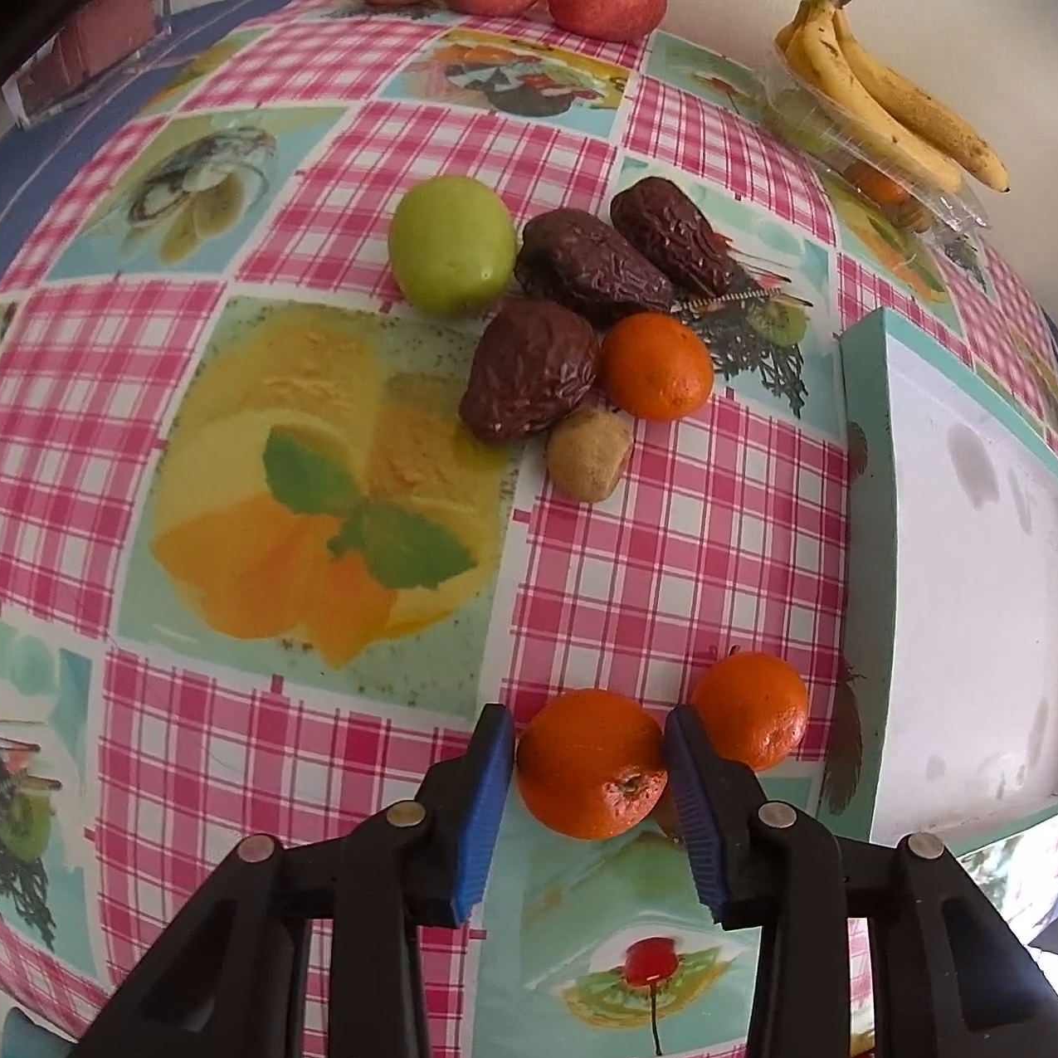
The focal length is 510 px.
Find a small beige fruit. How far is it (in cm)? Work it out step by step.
Position in the image: (590, 453)
Endpoints: (561, 493), (616, 410)
Size in pixels = √((616 − 561)² + (493 − 410)²) = 100 px
Physical size ≈ 2.7 cm
Distance = focal length × physical size / size in pixels = 510 × 2.7 / 100 = 13.8 cm
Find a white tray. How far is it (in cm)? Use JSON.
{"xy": [980, 582], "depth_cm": 20.4}
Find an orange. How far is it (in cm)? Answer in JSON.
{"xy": [594, 772], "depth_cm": 10.5}
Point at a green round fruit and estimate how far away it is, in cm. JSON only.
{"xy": [453, 246], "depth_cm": 11.2}
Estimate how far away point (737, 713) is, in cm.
12.7
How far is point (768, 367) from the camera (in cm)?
17.7
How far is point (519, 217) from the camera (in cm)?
15.3
